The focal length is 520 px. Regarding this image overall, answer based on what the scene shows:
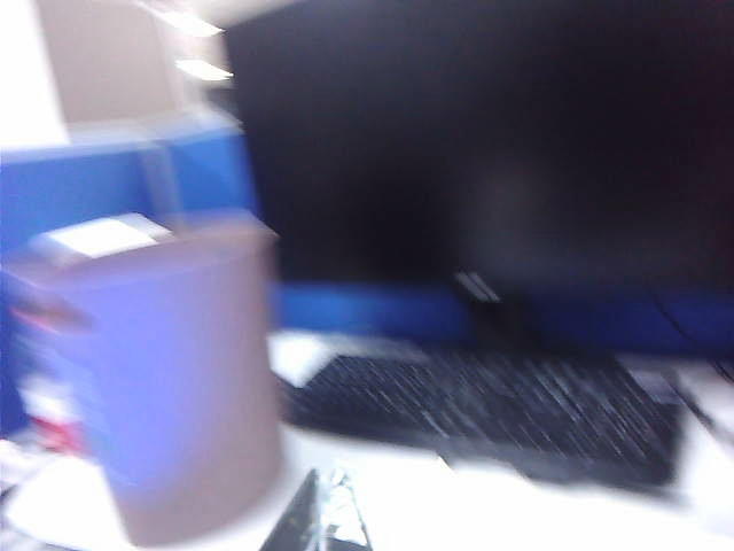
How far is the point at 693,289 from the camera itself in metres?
0.466

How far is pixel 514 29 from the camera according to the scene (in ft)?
1.539

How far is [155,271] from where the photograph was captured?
14.78 inches

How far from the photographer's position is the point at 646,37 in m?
0.424

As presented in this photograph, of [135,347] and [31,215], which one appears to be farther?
[31,215]

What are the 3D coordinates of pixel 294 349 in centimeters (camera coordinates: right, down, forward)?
(-13.3, 12.6, 87.0)

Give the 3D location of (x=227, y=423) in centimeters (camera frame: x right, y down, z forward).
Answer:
(-11.9, 12.2, 42.7)

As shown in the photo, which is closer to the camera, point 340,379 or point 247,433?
point 247,433

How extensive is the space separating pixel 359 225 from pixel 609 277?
27.5cm

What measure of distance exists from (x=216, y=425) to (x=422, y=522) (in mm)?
188

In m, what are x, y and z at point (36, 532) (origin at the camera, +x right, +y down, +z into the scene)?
(-0.322, 0.246, 0.496)

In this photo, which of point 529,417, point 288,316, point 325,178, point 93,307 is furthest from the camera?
point 288,316

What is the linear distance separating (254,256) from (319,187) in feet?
0.765

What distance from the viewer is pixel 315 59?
577 mm

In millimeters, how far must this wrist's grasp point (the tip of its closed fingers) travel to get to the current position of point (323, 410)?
515

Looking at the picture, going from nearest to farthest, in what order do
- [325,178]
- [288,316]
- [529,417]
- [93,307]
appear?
[93,307] → [529,417] → [325,178] → [288,316]

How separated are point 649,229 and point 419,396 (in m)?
0.288

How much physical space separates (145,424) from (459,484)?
0.273 m

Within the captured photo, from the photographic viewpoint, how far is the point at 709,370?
0.590 meters

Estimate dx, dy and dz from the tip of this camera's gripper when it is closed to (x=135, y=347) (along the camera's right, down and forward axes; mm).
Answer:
(-166, 17, 290)

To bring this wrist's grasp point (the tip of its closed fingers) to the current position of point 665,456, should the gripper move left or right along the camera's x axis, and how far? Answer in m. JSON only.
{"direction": "right", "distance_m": 0.250}

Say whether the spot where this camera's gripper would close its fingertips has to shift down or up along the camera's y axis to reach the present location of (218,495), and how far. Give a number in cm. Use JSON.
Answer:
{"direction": "down", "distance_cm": 14.7}

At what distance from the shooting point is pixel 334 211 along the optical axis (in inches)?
24.76

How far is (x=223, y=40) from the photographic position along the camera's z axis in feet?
2.078

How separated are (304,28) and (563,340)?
0.481 m

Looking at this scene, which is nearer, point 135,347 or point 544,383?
point 135,347

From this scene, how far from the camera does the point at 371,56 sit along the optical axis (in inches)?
21.37
